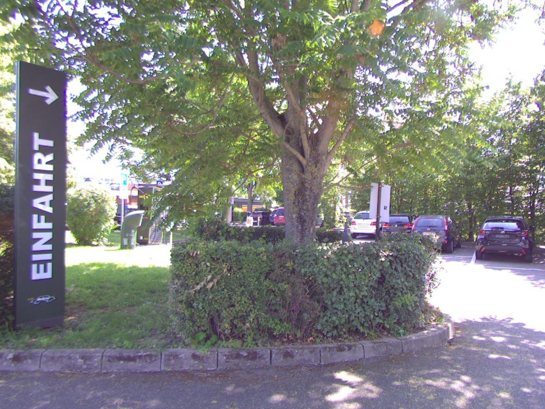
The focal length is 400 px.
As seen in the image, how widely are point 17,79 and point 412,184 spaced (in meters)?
21.2

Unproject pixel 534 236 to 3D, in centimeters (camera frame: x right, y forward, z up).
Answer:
(1112, 1667, -130)

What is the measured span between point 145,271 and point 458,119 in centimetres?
638

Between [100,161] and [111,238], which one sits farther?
[111,238]

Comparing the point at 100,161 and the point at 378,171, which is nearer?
the point at 378,171

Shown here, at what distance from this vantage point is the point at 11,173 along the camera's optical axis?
447 centimetres

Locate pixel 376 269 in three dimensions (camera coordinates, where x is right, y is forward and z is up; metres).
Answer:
(1.16, 4.47, -0.70)

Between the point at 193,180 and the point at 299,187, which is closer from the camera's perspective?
the point at 299,187

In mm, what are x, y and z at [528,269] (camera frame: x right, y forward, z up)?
(7093, 10919, -1739)

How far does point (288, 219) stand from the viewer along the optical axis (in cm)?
653

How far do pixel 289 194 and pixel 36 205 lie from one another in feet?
11.5

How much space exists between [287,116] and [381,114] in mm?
1539

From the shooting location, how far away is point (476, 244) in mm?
13672

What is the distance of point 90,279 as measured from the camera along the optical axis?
731 cm

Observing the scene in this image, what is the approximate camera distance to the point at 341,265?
4307 mm

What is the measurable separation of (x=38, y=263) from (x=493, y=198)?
18569 millimetres

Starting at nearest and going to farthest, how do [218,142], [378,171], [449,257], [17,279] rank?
1. [17,279]
2. [378,171]
3. [218,142]
4. [449,257]

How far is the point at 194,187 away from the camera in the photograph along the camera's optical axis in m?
8.41

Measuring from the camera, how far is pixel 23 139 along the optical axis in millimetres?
4533

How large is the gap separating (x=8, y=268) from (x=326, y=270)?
358 centimetres

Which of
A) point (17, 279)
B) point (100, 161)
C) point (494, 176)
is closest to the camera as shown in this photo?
point (17, 279)

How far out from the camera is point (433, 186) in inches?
897

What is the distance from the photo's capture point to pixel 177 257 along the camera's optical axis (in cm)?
381
